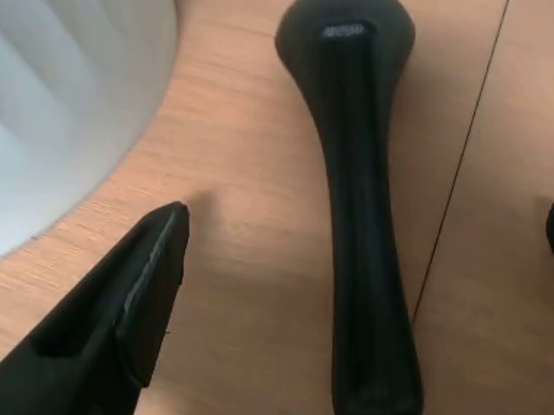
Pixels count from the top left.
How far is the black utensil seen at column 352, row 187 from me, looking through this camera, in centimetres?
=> 14.2 cm from the camera.
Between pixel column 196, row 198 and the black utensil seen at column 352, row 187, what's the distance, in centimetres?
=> It's about 5.4 cm.
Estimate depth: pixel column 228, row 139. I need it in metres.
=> It's about 0.172 m away.
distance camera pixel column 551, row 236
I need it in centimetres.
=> Estimated at 13.6 cm.
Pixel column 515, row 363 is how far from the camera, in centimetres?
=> About 12.7 cm.
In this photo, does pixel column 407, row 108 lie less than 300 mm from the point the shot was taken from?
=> yes
